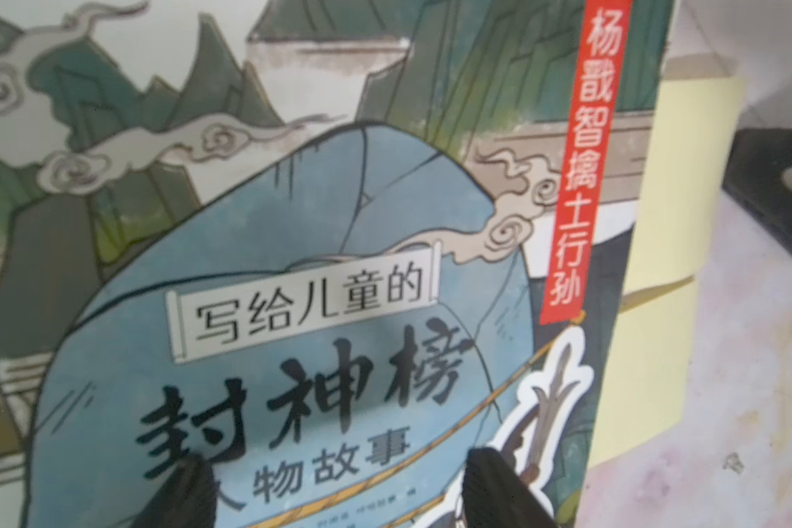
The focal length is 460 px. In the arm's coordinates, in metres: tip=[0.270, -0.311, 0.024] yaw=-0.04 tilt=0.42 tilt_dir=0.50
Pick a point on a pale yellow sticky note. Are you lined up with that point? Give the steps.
Pale yellow sticky note: at (641, 403)
Where the gripper would land: (333, 457)
Offset right in the image ≈ 0.102 m
Offset up in the image ≈ -0.016 m, after correcting for the viewing angle (in raw pixels, the point is above the landing spot)
Image right, in the arm's axes = (cos(yaw), sin(yaw)) = (cos(-0.04), sin(-0.04)) = (0.999, -0.040)
Image up, in the arm's axes = (-sin(yaw), cos(yaw)) = (0.040, 0.999)
Move = offset right × image right + offset up × image up = 0.102 × (0.999, -0.040) + (-0.016) × (0.040, 0.999) = (0.101, -0.020) m
Target = tip + move = (0.270, -0.311) + (0.101, -0.020) = (0.371, -0.331) m
Length of the move = √(0.101² + (-0.020)²) = 0.103 m
Lined up (within 0.02 m)? 0.103 ≥ 0.02, so no
